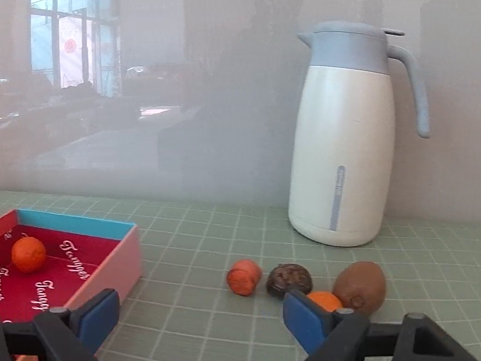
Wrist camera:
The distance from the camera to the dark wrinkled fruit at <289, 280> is 11 in.
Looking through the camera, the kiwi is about 9 in away.
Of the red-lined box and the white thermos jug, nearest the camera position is the red-lined box.
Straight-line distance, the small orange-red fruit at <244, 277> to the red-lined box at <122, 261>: 4 in.
